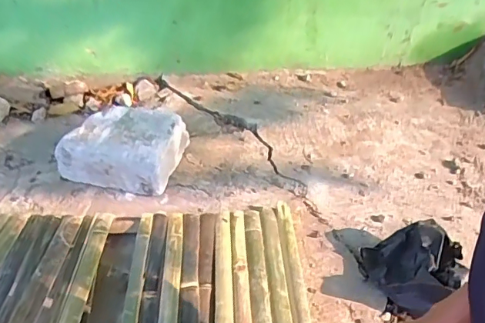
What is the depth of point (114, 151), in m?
0.973
